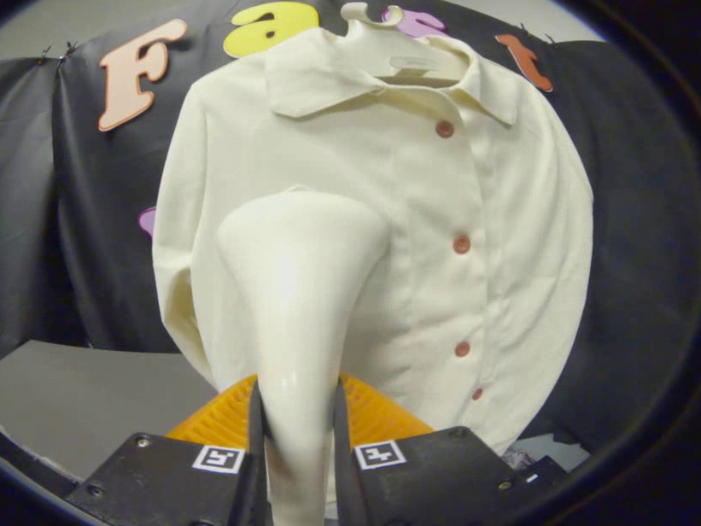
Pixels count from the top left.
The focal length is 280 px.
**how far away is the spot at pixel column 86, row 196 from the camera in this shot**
39.3 cm

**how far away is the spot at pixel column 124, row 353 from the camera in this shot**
30.6 cm

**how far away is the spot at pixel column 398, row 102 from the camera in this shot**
16.4 cm

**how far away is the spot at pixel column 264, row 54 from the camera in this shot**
15.3 cm

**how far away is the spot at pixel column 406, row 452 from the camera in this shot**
6.2 cm

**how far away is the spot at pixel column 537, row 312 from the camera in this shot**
21.6 cm

